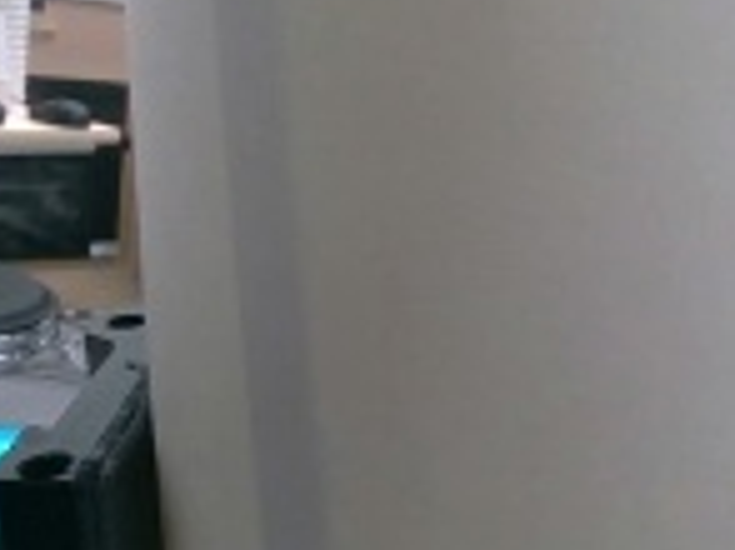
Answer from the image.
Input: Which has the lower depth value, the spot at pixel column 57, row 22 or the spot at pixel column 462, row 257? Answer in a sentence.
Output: The spot at pixel column 462, row 257 is the nearer one.
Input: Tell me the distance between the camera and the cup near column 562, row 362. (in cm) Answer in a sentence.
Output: I'd estimate 6.3 cm.
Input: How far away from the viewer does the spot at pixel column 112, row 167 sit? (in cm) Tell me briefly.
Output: Estimated at 285.6 cm.
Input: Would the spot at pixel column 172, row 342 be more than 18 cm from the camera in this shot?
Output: no
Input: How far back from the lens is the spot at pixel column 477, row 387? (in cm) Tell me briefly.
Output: 6.4 cm, roughly.
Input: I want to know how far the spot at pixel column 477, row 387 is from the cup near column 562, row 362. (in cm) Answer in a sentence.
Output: That's roughly 0.5 cm.
